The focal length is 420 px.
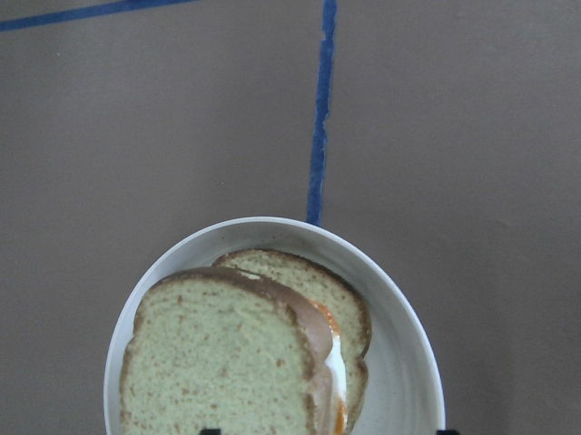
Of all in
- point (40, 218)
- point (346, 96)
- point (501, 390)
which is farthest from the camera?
point (40, 218)

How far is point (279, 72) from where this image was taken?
28.3cm

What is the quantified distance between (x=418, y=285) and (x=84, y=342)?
23.6 cm

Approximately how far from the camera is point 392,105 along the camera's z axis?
0.256 meters

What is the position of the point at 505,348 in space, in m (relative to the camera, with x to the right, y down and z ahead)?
(0.112, 0.070, 0.220)

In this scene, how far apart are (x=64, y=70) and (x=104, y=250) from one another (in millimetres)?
159

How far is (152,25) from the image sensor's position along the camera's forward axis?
0.322 meters

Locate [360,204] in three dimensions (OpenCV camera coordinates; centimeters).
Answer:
(4.2, -0.7, 25.4)

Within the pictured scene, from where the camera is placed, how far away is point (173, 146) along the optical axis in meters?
0.301

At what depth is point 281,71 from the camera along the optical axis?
28.2 centimetres

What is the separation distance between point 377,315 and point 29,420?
27.1 centimetres

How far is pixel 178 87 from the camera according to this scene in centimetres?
30.7

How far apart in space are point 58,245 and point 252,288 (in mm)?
204

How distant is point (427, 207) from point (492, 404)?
0.359 feet

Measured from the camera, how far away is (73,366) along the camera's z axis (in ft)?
0.995

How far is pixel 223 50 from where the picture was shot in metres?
0.299

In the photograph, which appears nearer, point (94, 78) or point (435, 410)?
point (435, 410)

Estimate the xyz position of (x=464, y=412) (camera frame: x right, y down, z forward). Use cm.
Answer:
(9.2, 10.5, 22.2)

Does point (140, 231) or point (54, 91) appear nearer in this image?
point (140, 231)

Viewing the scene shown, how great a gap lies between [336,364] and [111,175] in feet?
0.719

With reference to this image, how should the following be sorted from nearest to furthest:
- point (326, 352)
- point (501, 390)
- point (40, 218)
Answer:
point (326, 352) < point (501, 390) < point (40, 218)

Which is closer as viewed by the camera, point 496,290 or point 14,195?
point 496,290

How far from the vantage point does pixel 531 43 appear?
0.236 meters
